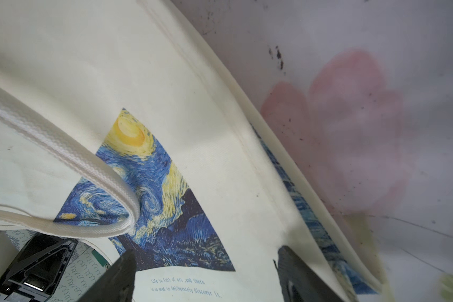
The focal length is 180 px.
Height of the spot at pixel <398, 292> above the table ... 0.0 inches.
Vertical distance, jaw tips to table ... 3.1 inches.
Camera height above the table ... 4.9 inches.
